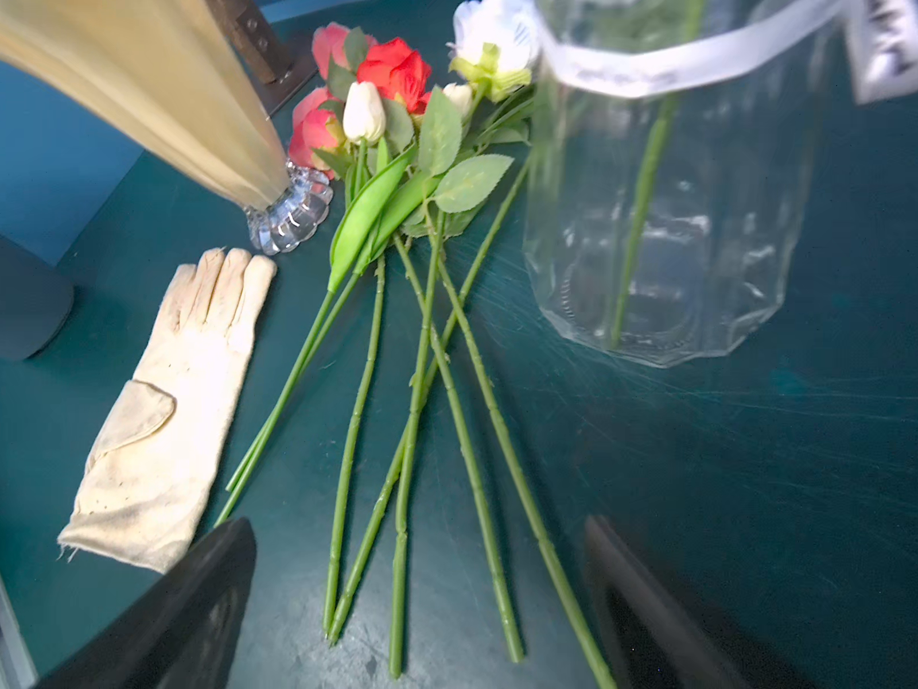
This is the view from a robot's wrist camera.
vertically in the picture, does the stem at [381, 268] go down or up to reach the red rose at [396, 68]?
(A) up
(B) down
(A)
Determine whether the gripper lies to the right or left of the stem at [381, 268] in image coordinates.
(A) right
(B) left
(A)
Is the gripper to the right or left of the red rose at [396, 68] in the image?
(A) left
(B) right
(B)
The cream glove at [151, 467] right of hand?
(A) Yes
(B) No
(B)
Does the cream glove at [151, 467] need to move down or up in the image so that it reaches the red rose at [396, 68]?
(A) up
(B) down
(A)
